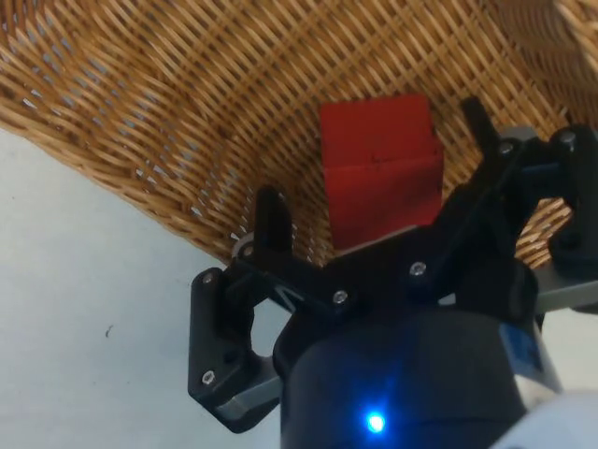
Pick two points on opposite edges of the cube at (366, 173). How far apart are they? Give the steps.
True size ≈ 4.9 cm
Opposite edges: (324, 179), (443, 165)
Size in pixels = sqrt((443 - 324)^2 + (179 - 165)^2) = 120 px
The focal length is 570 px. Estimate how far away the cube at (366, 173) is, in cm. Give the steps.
Distance from the camera = focal length * true size / size in pixels = 570 * 4.9 / 120 = 23.3 cm
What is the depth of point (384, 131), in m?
0.248
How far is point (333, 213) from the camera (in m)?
0.253
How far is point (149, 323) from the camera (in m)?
0.408
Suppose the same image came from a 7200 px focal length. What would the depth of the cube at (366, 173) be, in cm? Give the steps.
Distance from the camera = focal length * true size / size in pixels = 7200 * 4.9 / 120 = 294.0 cm
